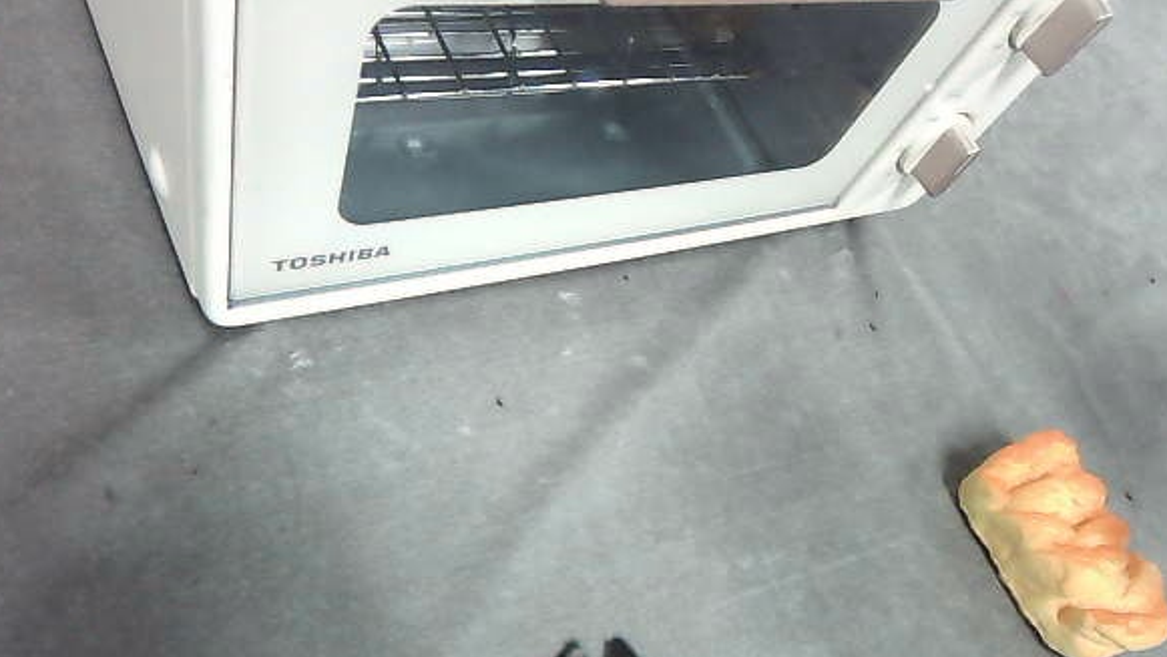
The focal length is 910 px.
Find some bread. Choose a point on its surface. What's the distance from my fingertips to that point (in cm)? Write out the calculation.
Where the fingertips would meet: pixel (597, 633), depth ≈ 13.3 cm
Bread: pixel (1089, 593), depth ≈ 39.1 cm
Ahead = object depth - fingertip depth = 39.1 - 13.3 = 25.8 cm
Right of the fingertips ≈ 21.0 cm
Down from the fingertips ≈ 3.5 cm
Distance = √(ahead² + right² + down²) = √(25.8² + 21.0² + 3.5²) = 33.4 cm
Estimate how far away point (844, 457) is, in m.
0.43
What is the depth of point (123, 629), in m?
0.29
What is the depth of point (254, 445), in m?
0.33
